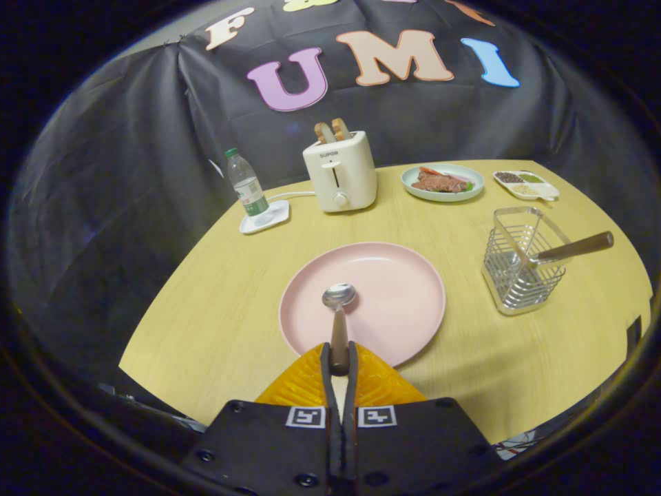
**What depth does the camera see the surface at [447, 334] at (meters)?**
Roughly 0.219 m

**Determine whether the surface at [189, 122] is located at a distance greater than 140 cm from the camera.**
No

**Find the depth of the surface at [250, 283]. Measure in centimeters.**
Roughly 39.9 cm

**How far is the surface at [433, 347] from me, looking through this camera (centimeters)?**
Roughly 21.2 cm

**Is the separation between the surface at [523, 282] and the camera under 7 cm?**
No

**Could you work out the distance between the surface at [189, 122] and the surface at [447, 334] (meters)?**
Roughly 1.126 m

